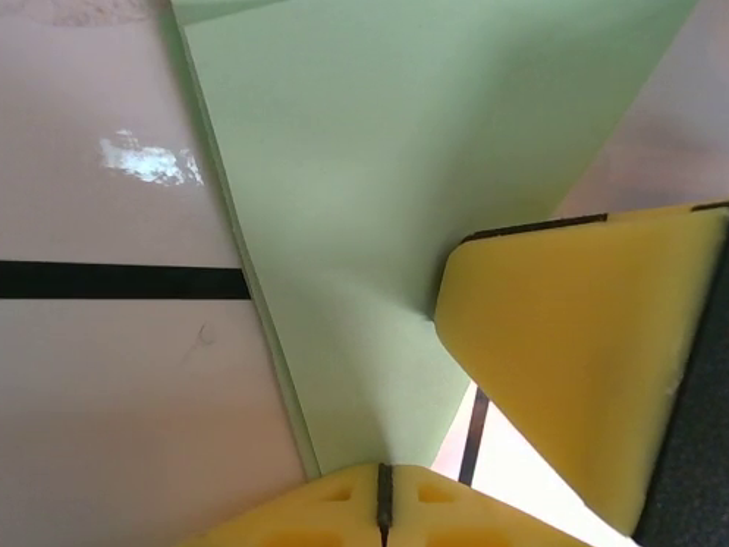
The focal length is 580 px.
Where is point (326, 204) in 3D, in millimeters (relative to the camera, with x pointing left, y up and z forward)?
(5, 9, 75)

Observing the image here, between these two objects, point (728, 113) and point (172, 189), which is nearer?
point (172, 189)

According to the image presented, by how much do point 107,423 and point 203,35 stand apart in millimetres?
45

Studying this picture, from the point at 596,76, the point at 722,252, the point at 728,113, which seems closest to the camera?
the point at 722,252

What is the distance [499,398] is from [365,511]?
23 millimetres

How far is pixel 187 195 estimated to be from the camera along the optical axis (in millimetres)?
66

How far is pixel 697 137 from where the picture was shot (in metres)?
0.123

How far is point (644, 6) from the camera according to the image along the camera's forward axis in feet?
0.336

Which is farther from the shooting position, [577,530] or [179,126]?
[577,530]

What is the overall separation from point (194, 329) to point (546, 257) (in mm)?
43

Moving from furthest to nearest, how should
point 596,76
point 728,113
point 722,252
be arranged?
point 728,113 > point 596,76 > point 722,252

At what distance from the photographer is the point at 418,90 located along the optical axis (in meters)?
0.079

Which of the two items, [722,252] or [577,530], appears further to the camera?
[577,530]

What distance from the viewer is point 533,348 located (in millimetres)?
69

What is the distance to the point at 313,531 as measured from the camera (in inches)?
2.78

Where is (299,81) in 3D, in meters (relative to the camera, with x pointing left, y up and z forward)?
(0.008, 0.023, 0.069)

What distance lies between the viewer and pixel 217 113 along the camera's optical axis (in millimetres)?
65

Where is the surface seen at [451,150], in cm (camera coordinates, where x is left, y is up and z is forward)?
(-1.3, 1.8, 8.5)

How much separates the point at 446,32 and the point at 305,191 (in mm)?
30

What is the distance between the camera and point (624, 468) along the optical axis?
0.190ft

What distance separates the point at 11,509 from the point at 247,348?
0.031m

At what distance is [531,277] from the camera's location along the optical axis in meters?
0.070
